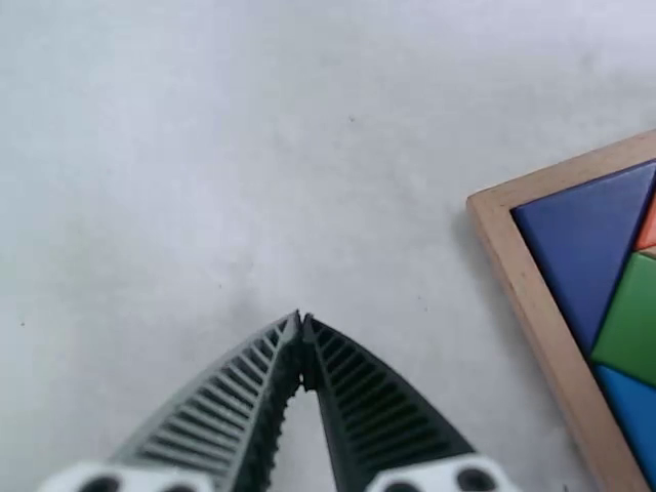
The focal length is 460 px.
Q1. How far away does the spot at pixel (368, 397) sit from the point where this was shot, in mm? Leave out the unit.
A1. 102

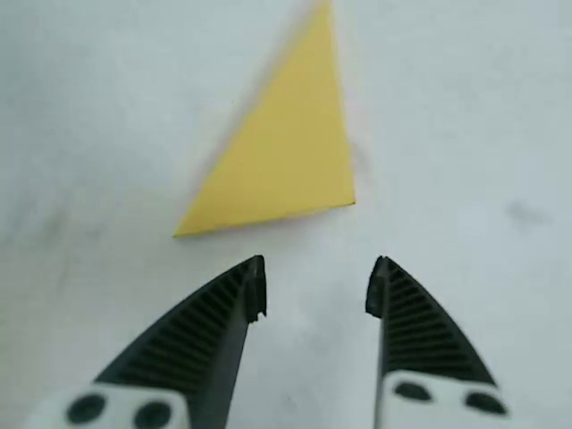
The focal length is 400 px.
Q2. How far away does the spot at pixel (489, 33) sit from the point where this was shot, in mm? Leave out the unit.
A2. 137

